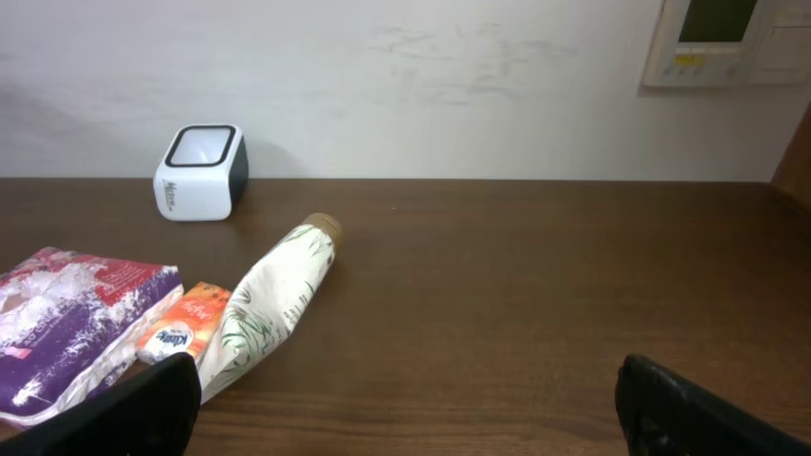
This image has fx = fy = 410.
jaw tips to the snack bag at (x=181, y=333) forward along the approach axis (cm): 17.0
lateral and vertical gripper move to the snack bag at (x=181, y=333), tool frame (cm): 16.5 left / 12.8 down
